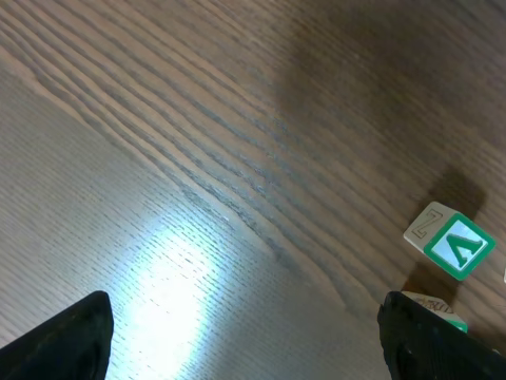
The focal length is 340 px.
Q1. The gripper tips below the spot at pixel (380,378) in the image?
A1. No.

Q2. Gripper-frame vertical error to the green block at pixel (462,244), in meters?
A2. Down: 0.040 m.

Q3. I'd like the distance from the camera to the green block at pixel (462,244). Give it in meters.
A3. 0.192 m.

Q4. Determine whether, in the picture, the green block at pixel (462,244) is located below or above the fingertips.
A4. Above.

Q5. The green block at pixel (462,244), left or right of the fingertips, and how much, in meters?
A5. Right: 0.125 m.

